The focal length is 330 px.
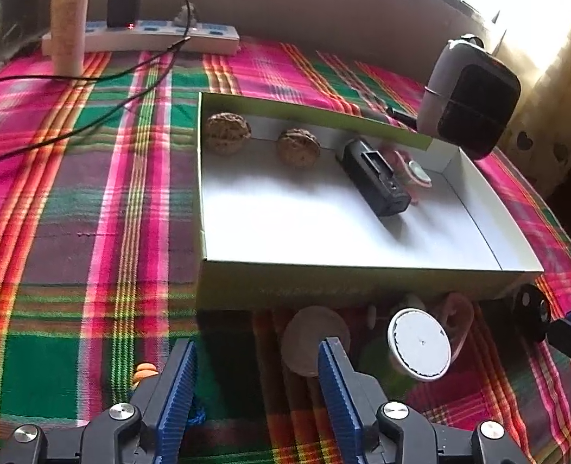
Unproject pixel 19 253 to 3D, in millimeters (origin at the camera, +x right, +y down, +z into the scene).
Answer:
(-133, 8, 129)

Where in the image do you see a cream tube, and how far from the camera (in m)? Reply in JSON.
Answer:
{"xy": [70, 7], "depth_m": 0.207}

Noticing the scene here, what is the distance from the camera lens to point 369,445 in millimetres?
68

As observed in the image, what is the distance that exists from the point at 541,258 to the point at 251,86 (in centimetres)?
35.6

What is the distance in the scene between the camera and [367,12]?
534 millimetres

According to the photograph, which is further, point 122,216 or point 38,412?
point 122,216

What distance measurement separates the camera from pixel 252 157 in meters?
0.23

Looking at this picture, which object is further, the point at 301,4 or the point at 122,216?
the point at 301,4

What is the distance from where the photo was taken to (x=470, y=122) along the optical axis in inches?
12.84

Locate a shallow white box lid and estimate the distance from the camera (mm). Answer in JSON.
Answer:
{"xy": [366, 267], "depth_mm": 137}

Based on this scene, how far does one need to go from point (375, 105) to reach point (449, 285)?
291 mm

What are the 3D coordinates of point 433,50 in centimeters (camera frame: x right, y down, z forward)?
(33.3, -40.6, 61.1)

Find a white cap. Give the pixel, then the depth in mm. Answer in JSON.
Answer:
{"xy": [419, 344], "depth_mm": 125}

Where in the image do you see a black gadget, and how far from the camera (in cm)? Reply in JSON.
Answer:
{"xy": [374, 178], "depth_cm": 22.3}

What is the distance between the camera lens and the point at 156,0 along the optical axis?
0.44 meters

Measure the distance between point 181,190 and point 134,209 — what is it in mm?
31

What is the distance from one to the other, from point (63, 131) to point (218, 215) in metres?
0.14

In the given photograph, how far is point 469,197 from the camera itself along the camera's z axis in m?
0.27

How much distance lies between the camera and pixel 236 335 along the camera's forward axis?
13.9cm

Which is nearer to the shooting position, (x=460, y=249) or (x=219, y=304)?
(x=219, y=304)

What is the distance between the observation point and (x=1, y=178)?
0.510 ft
